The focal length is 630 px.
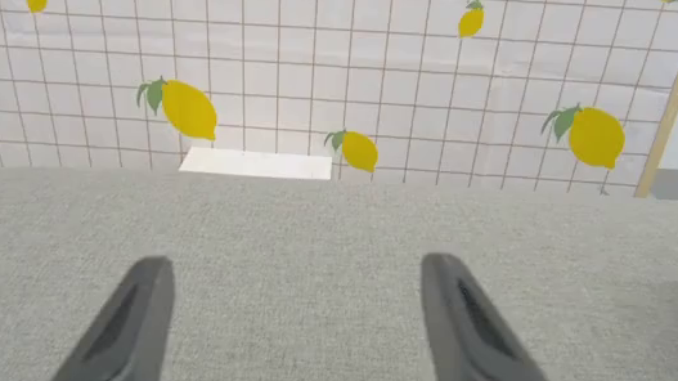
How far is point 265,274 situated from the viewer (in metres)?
0.33

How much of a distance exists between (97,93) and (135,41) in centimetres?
10.6

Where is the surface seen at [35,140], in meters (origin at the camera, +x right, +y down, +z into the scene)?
(-0.485, -0.082, 0.961)

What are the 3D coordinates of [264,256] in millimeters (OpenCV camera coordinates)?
(-41, 36, 339)

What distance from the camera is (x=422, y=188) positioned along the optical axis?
1.456 feet

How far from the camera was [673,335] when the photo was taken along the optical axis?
0.30m

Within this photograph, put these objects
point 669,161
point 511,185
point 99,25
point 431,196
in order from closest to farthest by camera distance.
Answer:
point 431,196 → point 99,25 → point 511,185 → point 669,161

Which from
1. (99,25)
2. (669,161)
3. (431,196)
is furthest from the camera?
(669,161)

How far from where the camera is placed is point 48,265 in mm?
324

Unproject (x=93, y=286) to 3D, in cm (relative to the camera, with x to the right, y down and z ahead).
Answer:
(-12.6, 4.8, 30.8)

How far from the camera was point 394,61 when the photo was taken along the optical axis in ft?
2.93

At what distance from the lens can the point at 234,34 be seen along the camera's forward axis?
876 mm

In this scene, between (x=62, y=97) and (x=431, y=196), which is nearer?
(x=431, y=196)

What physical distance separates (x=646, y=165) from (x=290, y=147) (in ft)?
1.71

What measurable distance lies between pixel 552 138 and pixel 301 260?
27.48 inches

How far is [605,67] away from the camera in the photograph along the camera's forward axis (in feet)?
2.94

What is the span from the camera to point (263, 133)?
949 millimetres

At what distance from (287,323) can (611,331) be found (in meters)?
0.15

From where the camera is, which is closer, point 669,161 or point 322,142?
point 322,142

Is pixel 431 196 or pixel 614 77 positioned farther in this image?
pixel 614 77

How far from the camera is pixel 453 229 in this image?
0.38 m

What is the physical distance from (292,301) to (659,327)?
0.17m

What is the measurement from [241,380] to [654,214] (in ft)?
0.99
